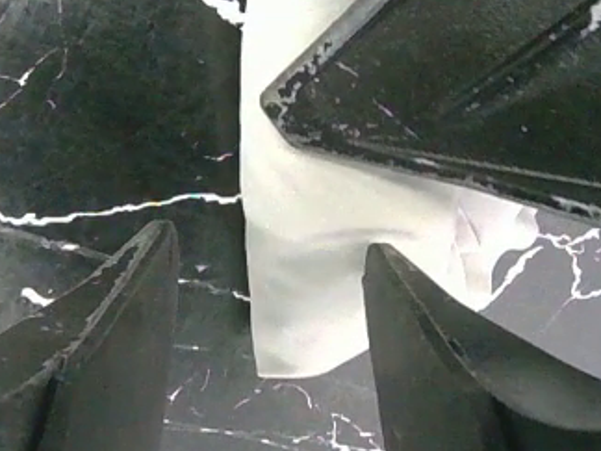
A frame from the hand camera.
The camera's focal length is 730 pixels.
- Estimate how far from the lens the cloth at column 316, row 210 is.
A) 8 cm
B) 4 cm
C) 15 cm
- C)
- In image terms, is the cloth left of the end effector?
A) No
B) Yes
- A)
